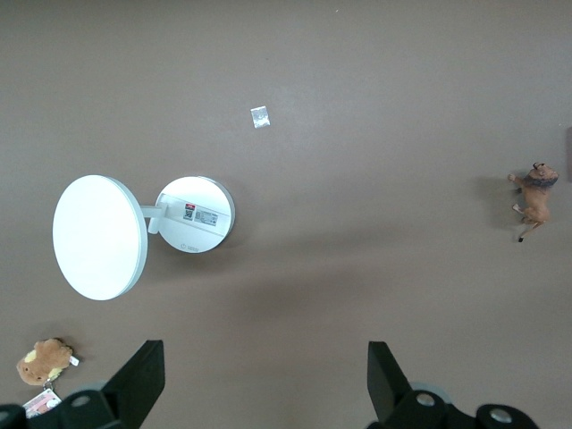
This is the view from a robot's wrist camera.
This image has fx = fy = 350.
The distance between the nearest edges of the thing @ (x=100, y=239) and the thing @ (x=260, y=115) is 4.1 inches.
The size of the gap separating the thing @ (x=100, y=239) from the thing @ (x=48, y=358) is 9.9 inches.
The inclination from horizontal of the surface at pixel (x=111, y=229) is 18°.
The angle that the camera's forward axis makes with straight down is 7°.
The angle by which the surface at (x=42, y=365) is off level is 24°.
